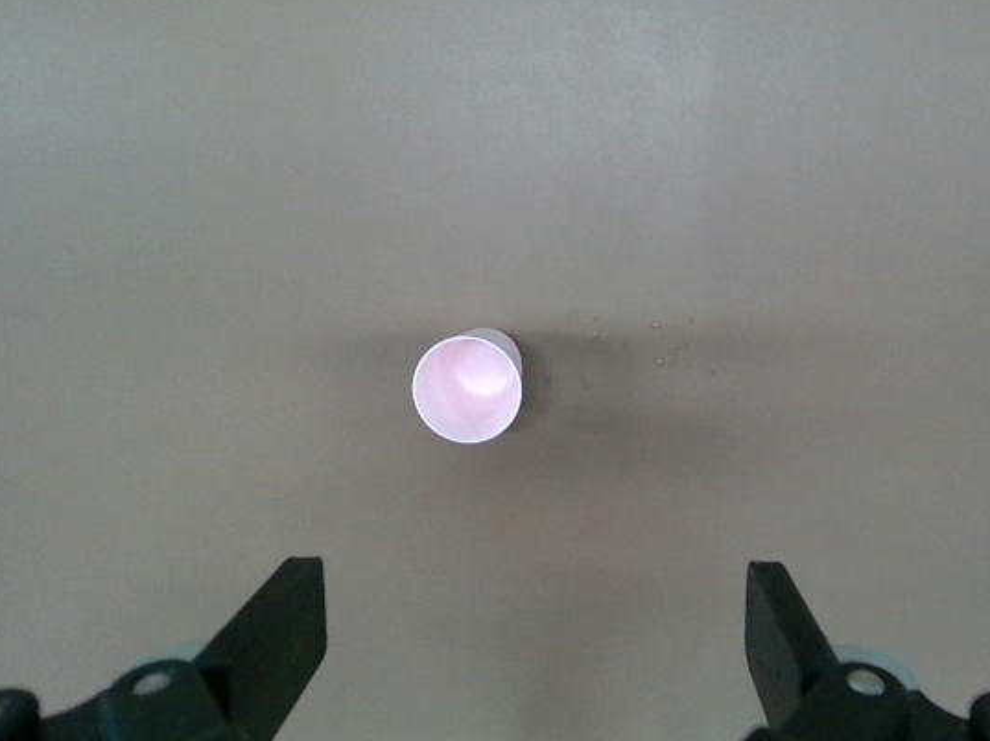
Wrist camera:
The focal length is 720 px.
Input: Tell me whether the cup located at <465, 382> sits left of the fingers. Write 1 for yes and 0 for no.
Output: 1
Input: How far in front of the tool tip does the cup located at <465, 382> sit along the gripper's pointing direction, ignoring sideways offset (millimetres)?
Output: Close to 400 millimetres.
